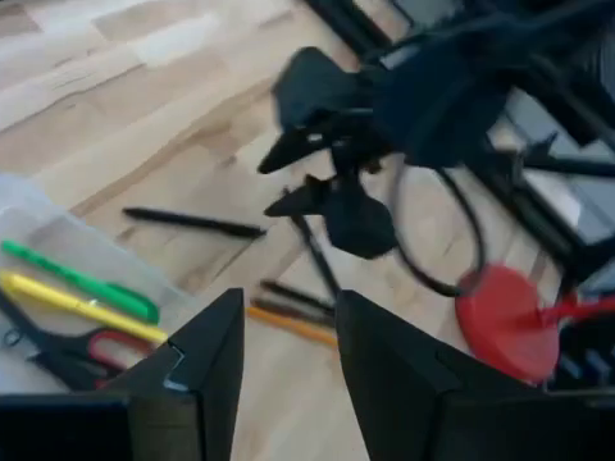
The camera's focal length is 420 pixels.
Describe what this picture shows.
A blurry view of a wooden tabletop with several pens, a clear container of stationery on the left, a red round object on the right, and dark robot grippers.

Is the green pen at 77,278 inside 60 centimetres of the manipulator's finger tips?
yes

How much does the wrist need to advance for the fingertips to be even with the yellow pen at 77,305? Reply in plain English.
19.3 centimetres more.

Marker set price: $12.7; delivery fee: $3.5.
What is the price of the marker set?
$12.7

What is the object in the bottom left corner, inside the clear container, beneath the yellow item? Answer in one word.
Scissors

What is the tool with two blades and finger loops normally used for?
It is normally used for cutting things such as paper.

